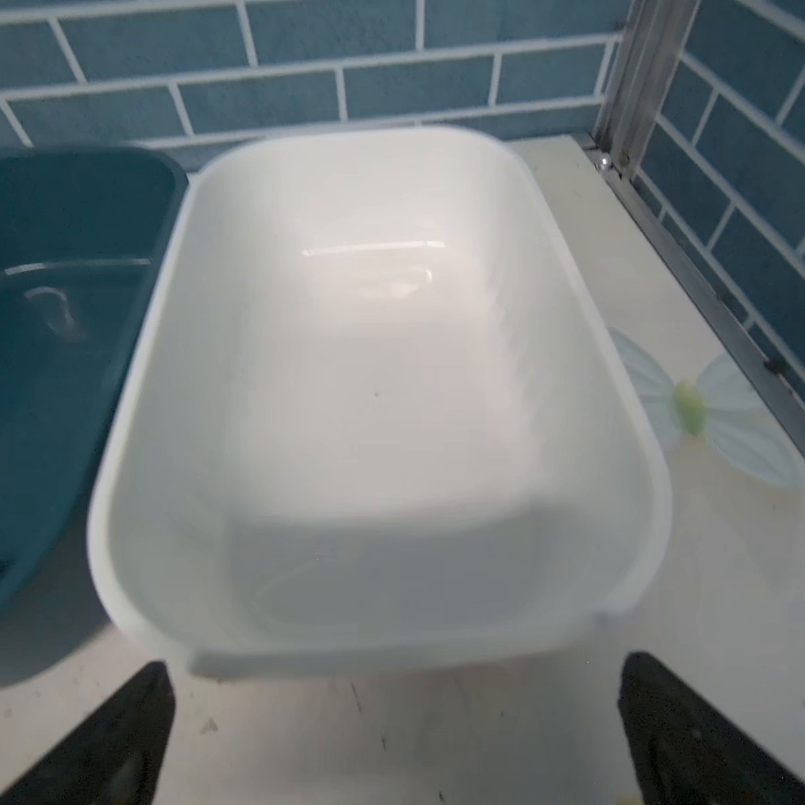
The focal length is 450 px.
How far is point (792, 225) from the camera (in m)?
0.28
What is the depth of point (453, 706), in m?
0.16
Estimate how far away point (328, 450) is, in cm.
21.4
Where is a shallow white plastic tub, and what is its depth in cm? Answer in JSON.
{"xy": [382, 490], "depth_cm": 20.2}
